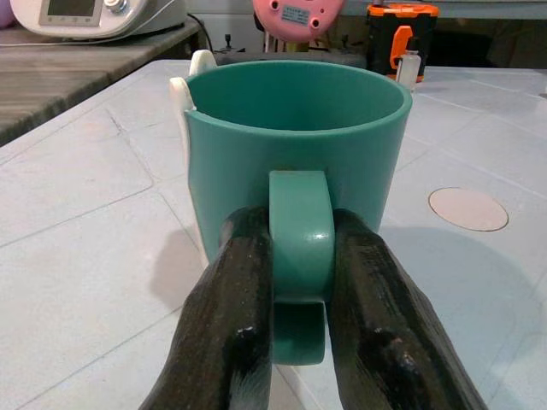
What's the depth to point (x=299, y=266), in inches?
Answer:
2.9 inches, roughly.
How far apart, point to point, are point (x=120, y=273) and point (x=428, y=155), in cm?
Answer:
About 25.1 centimetres apart.
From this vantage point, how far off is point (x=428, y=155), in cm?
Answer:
Estimated at 29.3 centimetres.
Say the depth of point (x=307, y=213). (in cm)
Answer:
7.9 centimetres or so.
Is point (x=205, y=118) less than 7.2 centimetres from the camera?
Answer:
no
